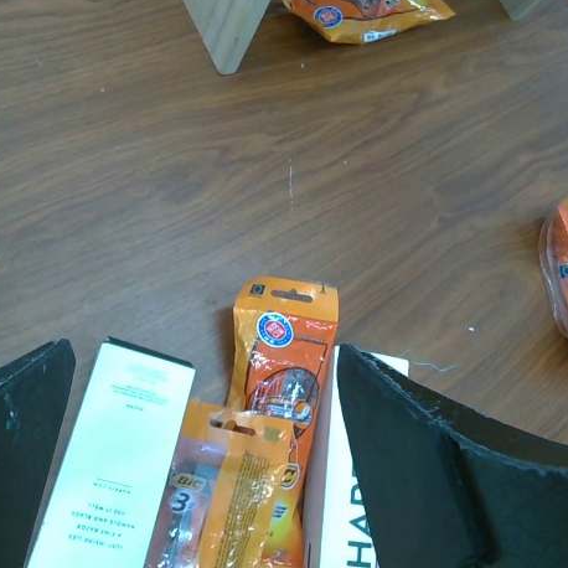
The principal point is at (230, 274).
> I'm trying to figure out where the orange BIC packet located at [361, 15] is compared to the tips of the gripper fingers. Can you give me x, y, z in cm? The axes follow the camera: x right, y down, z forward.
12.6, -25.6, 28.1
